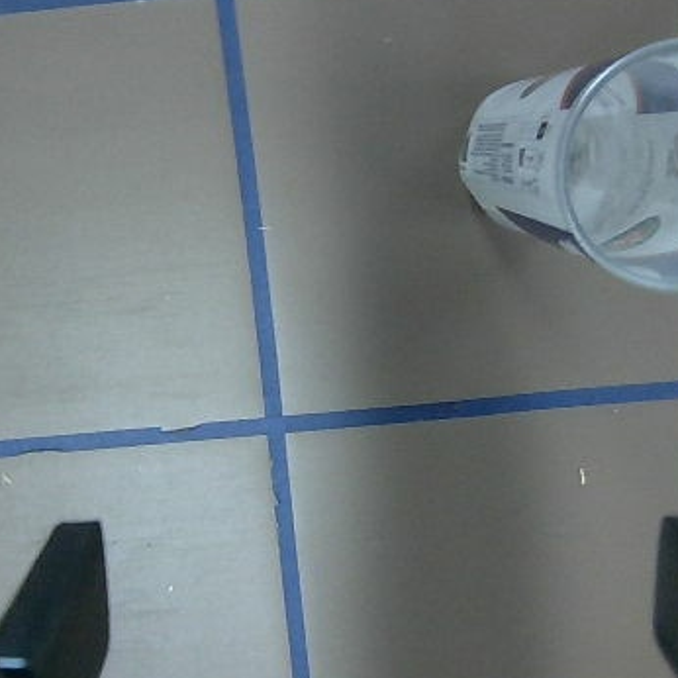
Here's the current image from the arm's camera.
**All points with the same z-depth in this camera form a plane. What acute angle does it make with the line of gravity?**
79°.

